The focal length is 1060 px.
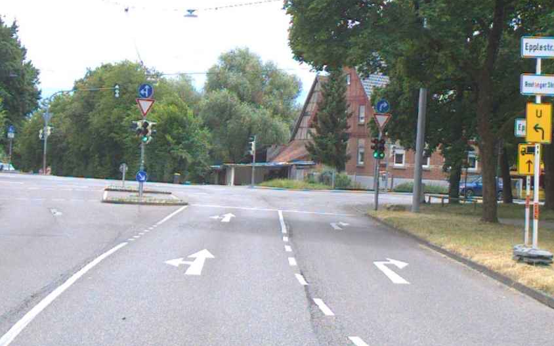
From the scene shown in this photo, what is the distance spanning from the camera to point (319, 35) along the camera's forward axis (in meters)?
31.0

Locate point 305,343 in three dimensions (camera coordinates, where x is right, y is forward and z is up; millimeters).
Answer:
(259, 9714, -1490)

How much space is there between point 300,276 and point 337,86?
63.0 metres

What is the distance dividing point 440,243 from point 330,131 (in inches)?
2148

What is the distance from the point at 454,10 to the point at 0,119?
48.3 m

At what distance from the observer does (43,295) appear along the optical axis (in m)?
12.5

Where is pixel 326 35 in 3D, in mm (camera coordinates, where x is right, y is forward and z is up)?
(1408, 30525, 3767)

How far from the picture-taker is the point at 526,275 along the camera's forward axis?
1611 centimetres

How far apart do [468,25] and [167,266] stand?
2212cm

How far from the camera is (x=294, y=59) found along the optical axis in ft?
118

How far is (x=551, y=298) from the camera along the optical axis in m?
14.1

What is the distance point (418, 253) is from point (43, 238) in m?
7.75

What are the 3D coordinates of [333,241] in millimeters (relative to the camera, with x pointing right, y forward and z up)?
(1304, 24674, -1522)

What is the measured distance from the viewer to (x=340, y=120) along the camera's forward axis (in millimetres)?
78772

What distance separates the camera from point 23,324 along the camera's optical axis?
10.2 meters

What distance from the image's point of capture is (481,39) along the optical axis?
3670cm

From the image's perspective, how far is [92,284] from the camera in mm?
13869
